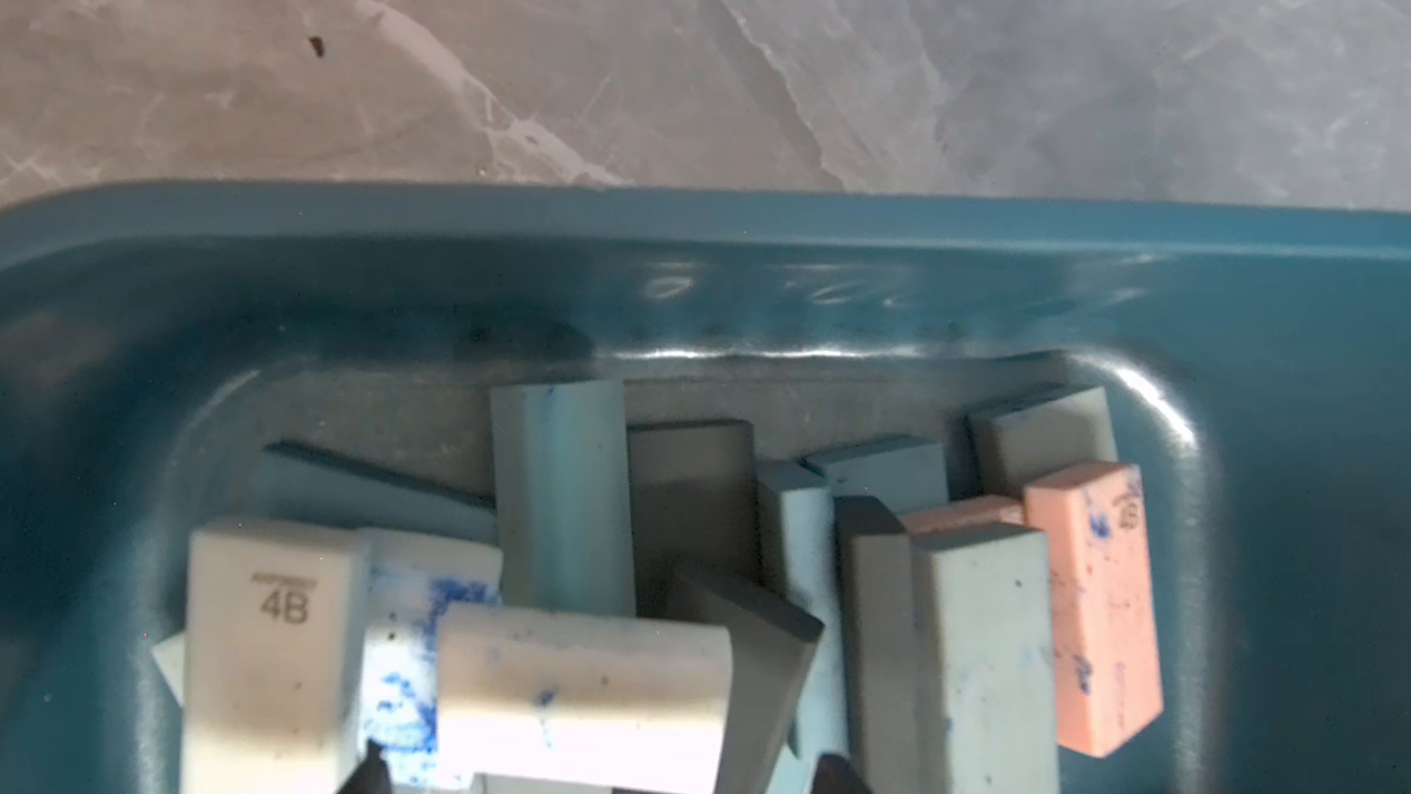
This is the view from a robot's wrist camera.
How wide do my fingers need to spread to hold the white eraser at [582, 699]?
2.5 centimetres.
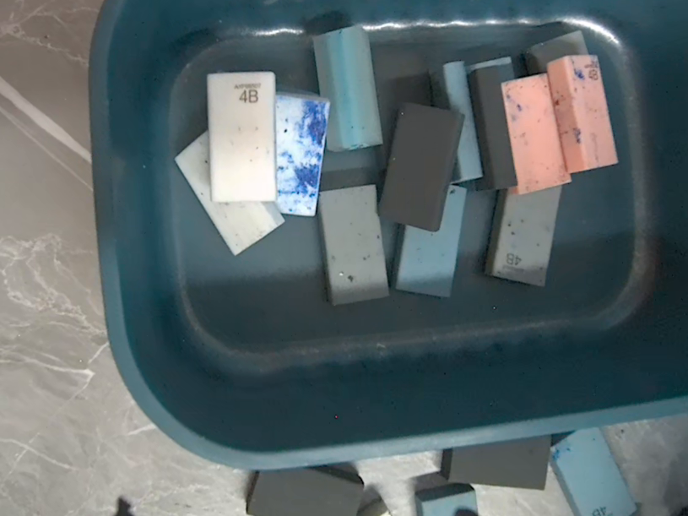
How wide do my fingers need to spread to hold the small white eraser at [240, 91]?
2.3 centimetres.
